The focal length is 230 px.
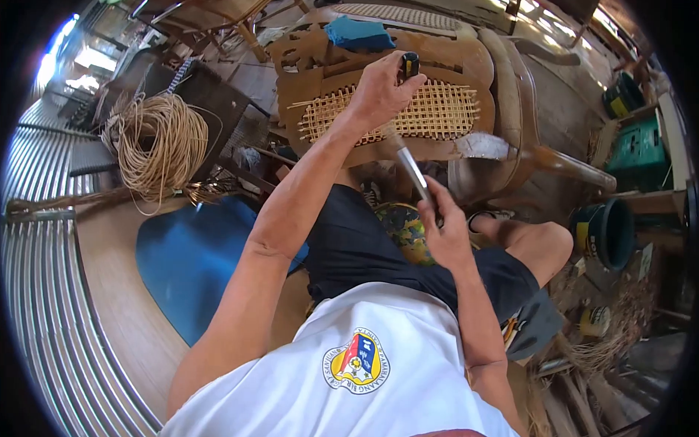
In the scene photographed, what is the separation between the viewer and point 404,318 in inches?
11.37

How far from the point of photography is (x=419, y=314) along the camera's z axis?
31.2 centimetres

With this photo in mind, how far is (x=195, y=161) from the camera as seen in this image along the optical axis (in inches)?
20.09

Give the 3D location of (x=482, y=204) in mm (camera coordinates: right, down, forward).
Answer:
(494, -57, 746)

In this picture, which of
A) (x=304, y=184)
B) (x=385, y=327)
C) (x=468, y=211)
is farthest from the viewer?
(x=468, y=211)

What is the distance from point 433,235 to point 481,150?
251 mm

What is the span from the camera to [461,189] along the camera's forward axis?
0.649 m

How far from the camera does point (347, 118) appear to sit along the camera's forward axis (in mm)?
285

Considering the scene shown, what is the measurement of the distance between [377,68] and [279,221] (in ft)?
0.805

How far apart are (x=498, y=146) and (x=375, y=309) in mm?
416

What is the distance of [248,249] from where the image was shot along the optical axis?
288mm

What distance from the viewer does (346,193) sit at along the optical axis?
0.518 metres

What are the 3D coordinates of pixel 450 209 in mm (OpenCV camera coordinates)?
(147, -15, 309)

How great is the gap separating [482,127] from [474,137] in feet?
0.098

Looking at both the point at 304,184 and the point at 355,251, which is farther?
the point at 355,251

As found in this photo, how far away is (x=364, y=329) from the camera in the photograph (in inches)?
9.38

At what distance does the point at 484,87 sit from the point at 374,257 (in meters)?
0.451

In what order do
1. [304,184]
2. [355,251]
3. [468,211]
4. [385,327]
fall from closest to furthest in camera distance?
[385,327], [304,184], [355,251], [468,211]

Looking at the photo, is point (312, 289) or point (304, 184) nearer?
point (304, 184)

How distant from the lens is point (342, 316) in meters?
0.313

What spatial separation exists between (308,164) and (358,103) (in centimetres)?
10.7

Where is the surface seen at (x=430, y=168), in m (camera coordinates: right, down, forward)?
(0.329, -0.208, 0.879)
